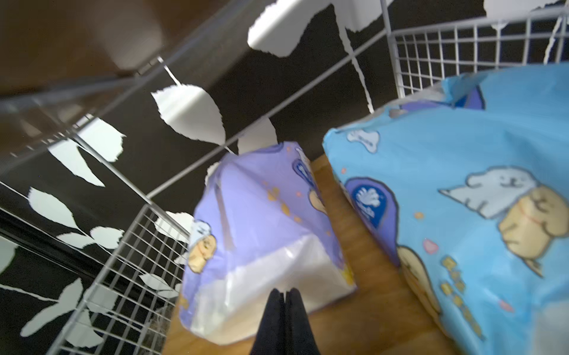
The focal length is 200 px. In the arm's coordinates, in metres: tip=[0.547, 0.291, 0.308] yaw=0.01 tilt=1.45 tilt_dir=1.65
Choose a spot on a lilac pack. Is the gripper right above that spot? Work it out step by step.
Lilac pack: pixel (263, 243)
Going straight down, the gripper lands at: (316, 328)
Error right in the image ≈ -0.001 m
Error up in the image ≈ 0.017 m
Image right, in the arm's axes = (cos(yaw), sin(yaw)) = (cos(0.01), sin(0.01)) = (1.000, 0.010)
Image up, in the arm's axes = (-sin(yaw), cos(yaw)) = (-0.010, 1.000)
Move = error right × image right + error up × image up = -0.001 × (1.000, 0.010) + 0.017 × (-0.010, 1.000) = (-0.001, 0.017) m
New position = tip + move = (0.547, 0.291) + (-0.001, 0.017) = (0.546, 0.308) m
Distance to move = √((-0.001)² + 0.017²) = 0.017 m
Lined up (within 0.02 m)? 0.017 < 0.02, so yes
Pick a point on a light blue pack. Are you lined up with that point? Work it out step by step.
Light blue pack: pixel (451, 175)
Going straight down, the gripper lands at: (316, 328)
Error right in the image ≈ 0.085 m
Error up in the image ≈ 0.019 m
Image right, in the arm's axes = (cos(yaw), sin(yaw)) = (cos(0.01), sin(0.01)) = (1.000, 0.010)
Image up, in the arm's axes = (-sin(yaw), cos(yaw)) = (-0.010, 1.000)
Move = error right × image right + error up × image up = 0.085 × (1.000, 0.010) + 0.019 × (-0.010, 1.000) = (0.085, 0.020) m
New position = tip + move = (0.547, 0.291) + (0.085, 0.020) = (0.632, 0.311) m
Distance to move = √(0.085² + 0.020²) = 0.087 m
Lined up (within 0.02 m)? 0.087 ≥ 0.02, so no
